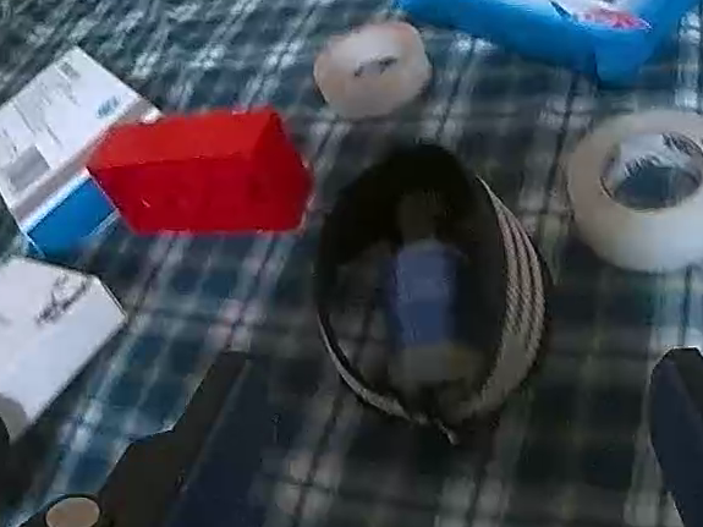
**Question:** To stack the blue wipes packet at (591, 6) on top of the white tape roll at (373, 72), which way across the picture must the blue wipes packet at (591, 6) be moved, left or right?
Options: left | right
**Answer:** left

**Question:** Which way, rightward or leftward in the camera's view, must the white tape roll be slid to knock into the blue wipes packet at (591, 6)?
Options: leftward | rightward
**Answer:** rightward

